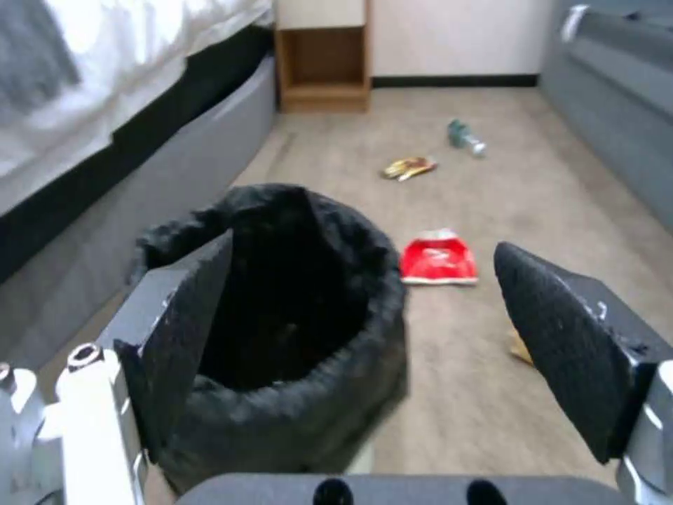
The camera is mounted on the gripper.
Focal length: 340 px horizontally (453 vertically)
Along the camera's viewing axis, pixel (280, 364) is 51.4 centimetres out.
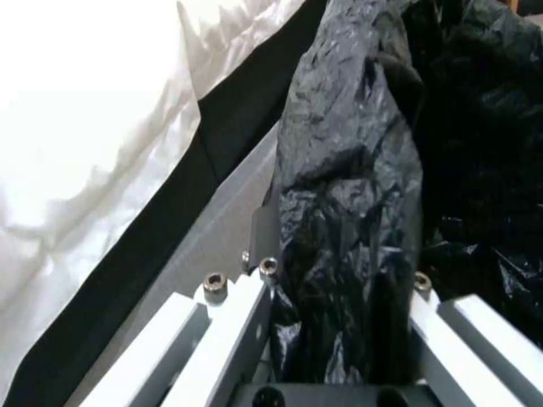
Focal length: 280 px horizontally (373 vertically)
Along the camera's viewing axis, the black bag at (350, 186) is 8.8 centimetres out.
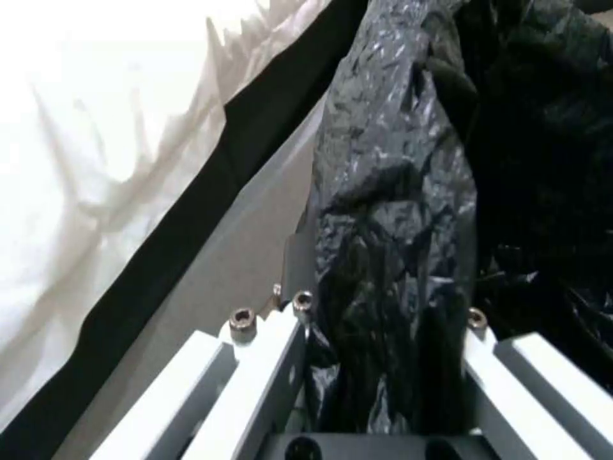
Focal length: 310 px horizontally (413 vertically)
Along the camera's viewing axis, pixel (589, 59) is 14.6 centimetres out.
